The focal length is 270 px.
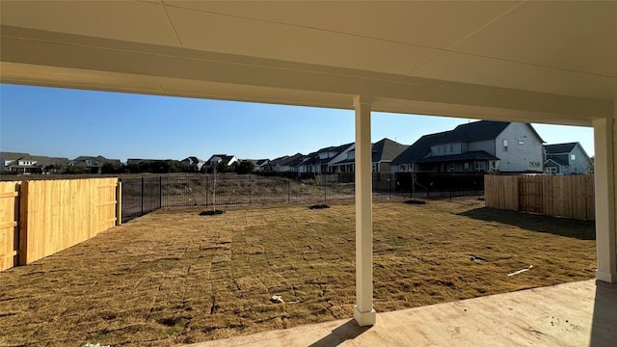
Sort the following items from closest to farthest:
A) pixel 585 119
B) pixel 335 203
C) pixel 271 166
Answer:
pixel 585 119, pixel 335 203, pixel 271 166

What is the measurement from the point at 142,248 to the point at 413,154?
1029 inches

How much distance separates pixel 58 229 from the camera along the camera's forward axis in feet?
18.3

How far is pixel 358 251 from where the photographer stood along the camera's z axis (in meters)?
2.85

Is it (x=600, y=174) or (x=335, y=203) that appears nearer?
(x=600, y=174)

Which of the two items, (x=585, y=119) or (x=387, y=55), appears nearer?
(x=387, y=55)

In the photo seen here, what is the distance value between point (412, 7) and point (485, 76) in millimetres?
1659

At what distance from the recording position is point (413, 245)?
5.92 metres

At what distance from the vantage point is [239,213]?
10508 mm

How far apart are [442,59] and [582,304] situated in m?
3.27

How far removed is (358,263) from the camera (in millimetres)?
2844

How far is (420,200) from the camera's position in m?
14.3

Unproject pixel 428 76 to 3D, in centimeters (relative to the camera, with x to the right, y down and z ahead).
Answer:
(123, -99, 276)

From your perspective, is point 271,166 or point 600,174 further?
point 271,166

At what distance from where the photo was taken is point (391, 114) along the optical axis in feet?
11.0

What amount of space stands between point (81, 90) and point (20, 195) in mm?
4021

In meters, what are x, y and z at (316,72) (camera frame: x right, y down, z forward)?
(0.08, -0.93, 2.49)

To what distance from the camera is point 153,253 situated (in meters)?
5.40

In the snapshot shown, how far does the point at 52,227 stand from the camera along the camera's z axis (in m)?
5.41

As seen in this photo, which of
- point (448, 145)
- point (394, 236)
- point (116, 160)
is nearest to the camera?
point (394, 236)

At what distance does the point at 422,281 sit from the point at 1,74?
4.97 meters

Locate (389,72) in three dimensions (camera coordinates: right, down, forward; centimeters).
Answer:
(81, -100, 267)

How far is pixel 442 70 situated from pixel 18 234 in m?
7.07
